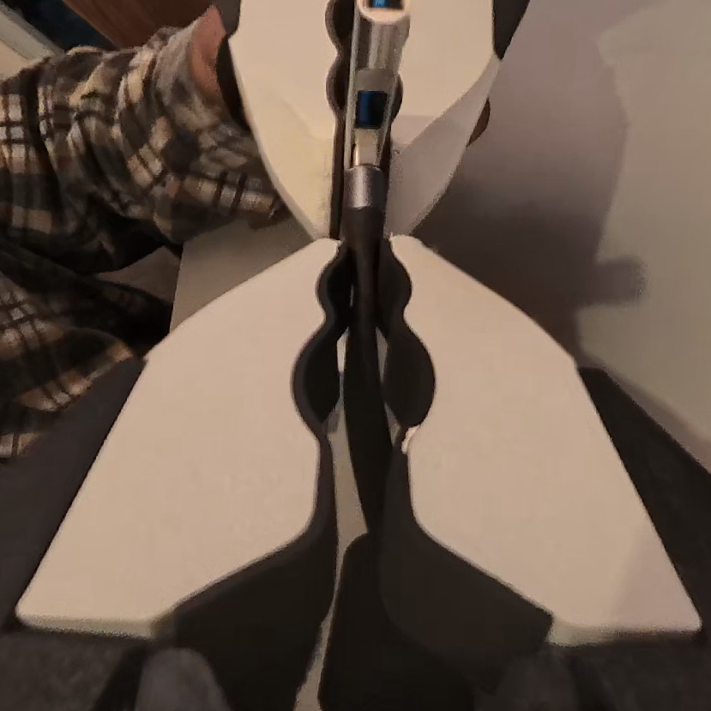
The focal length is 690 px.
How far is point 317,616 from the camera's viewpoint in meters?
0.08

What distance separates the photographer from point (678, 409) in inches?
8.69

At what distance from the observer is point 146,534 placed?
7.3 centimetres

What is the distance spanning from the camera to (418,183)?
0.492 ft

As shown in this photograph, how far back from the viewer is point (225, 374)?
3.67 inches

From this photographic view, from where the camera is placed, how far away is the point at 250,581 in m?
0.07

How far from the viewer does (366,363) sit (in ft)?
0.41

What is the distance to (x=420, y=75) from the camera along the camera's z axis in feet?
0.51
